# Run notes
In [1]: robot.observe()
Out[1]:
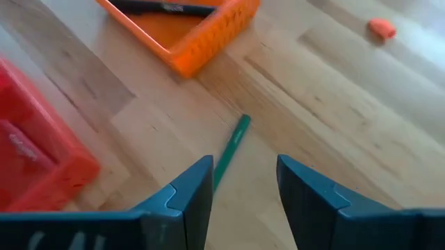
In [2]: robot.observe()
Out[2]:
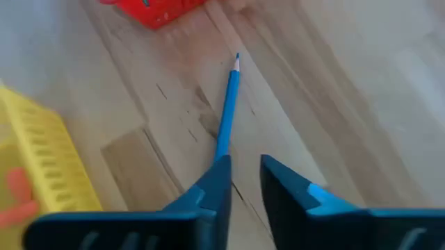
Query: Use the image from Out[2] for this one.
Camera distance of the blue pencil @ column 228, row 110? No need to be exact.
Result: 6 inches
